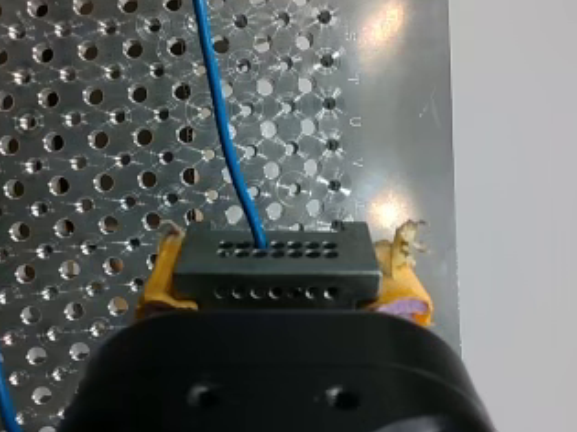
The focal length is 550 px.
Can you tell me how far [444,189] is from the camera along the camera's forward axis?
28.1cm

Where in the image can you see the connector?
(272, 262)

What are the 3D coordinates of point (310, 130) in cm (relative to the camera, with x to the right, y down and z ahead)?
(1.1, -4.2, 26.9)

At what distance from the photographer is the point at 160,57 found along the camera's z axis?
25.5 cm

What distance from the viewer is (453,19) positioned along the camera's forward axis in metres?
0.277

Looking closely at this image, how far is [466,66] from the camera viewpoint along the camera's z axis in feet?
0.922

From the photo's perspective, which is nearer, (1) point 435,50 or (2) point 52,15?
(2) point 52,15

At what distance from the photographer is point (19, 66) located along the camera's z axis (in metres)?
0.247

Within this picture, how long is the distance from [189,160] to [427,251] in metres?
0.129

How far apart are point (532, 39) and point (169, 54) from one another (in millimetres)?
182

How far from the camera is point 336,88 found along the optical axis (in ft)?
0.880

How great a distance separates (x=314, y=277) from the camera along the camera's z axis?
112 mm

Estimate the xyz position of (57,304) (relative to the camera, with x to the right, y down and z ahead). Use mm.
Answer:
(-110, 42, 260)

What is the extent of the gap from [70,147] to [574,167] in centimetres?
25.6

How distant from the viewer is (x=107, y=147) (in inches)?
10.07

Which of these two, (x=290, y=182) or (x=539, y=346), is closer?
(x=290, y=182)

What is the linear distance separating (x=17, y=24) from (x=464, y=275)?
0.818ft
